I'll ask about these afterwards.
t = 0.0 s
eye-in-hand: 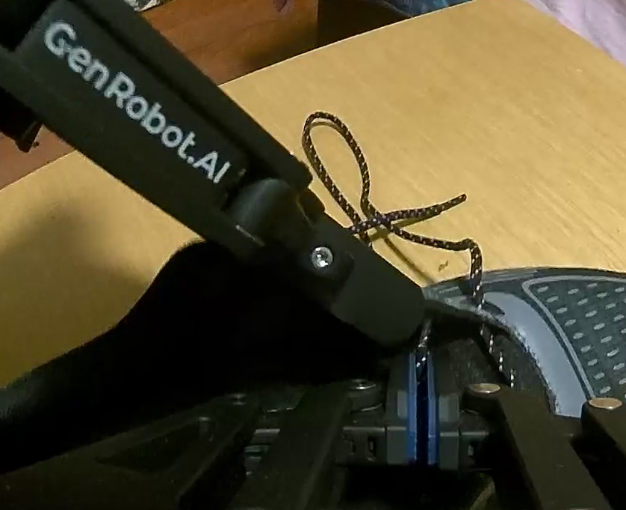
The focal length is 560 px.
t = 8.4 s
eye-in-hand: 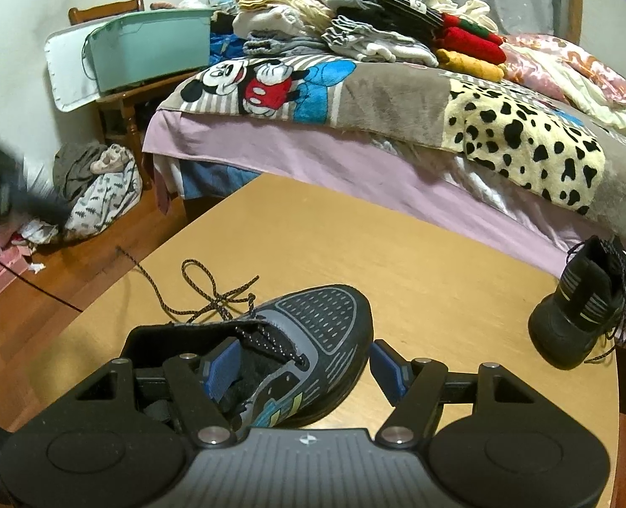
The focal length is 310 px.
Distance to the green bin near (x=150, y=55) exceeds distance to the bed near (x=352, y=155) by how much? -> 37 cm
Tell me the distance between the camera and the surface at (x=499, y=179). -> 43 cm
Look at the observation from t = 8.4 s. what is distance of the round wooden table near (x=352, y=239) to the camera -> 41 cm
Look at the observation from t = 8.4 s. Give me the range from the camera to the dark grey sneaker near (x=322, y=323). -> 23 cm
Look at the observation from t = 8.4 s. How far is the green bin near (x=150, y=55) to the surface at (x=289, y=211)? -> 101 cm
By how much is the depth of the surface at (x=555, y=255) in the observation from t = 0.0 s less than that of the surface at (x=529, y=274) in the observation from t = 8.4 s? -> 10 cm
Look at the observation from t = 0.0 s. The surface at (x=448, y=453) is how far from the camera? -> 9 cm
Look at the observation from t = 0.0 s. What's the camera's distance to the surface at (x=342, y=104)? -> 33 cm
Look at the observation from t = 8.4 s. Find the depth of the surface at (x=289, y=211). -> 45 cm
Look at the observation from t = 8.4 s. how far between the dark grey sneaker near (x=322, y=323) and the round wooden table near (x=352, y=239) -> 19 cm
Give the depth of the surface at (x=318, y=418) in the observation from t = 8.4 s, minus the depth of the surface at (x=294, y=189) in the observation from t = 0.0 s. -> 14 cm
